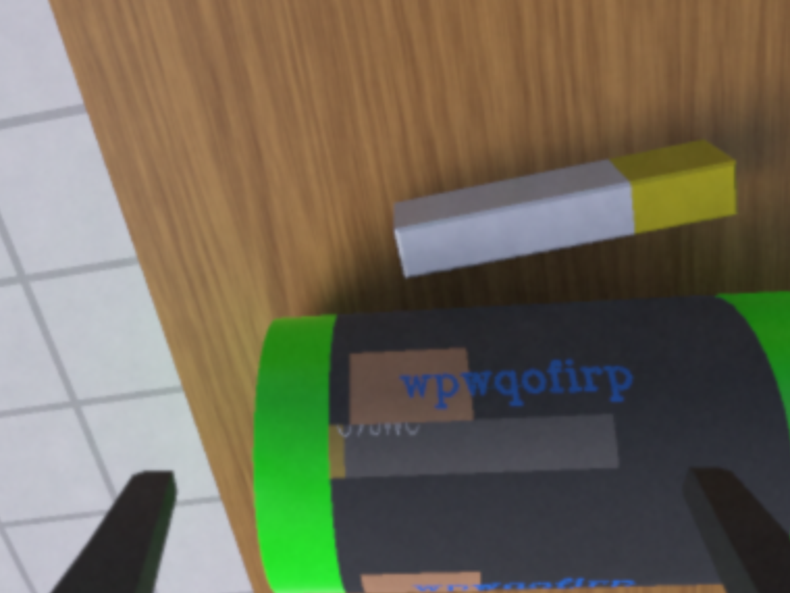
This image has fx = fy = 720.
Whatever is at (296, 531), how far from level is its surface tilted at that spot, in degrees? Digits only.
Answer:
9
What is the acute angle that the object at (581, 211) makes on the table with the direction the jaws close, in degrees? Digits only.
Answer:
13
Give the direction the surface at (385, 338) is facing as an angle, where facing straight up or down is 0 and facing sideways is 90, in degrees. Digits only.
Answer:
85
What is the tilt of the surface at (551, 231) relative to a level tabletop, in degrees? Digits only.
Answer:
0
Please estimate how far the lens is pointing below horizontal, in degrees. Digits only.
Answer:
63
